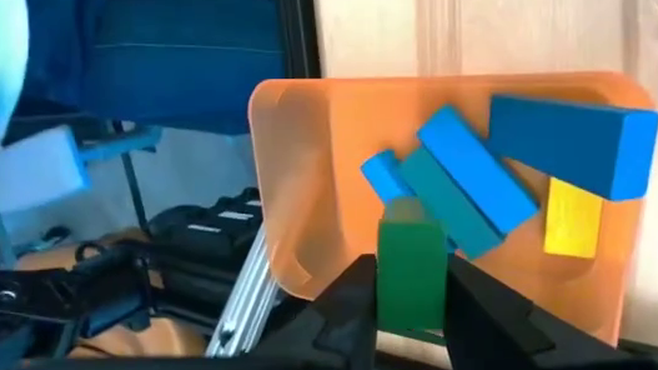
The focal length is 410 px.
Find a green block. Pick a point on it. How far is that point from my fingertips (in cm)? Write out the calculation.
Where the fingertips would meet: pixel (412, 271), depth ≈ 10.9 cm
Green block: pixel (411, 276), depth ≈ 8.8 cm
Forward = object depth - fingertip depth = 8.8 - 10.9 = -2.1 cm
Right of the fingertips ≈ -0.2 cm
Down from the fingertips ≈ -0.2 cm
Distance = sqrt(forward^2 + right^2 + down^2) = sqrt((-2.1)^2 + (-0.2)^2 + (-0.2)^2) = 2.1 cm
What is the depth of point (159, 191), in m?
1.767
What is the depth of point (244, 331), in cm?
24.1
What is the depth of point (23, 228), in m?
2.311
